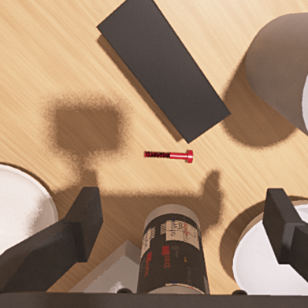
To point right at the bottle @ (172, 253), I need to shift 0.7 cm to the left and 5.9 cm down.
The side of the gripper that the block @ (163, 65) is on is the left.
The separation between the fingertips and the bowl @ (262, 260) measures 17.4 cm.
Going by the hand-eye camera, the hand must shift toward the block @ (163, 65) up.
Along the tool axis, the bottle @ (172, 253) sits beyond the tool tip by 2.9 cm.
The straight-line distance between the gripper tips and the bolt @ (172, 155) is 8.8 cm.
